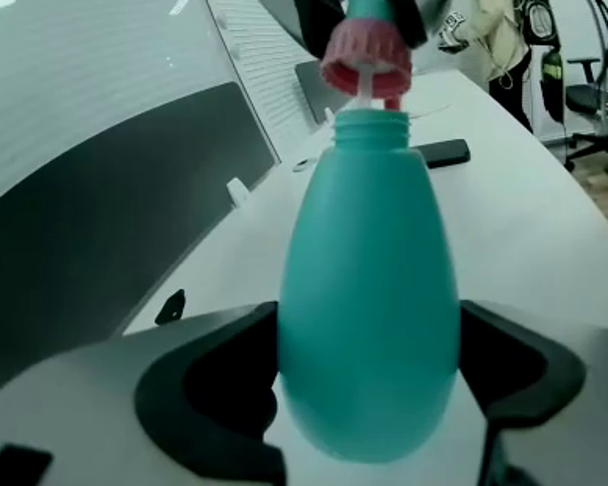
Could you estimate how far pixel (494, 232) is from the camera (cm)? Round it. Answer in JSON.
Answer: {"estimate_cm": 18}
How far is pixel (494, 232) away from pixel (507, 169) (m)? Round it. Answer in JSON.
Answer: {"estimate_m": 0.12}
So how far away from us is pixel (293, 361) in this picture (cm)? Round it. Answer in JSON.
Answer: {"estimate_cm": 7}
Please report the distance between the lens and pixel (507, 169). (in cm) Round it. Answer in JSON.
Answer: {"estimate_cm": 22}
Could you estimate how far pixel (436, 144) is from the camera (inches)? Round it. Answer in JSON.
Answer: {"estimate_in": 13}
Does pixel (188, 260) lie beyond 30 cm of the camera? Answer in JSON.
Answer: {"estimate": true}
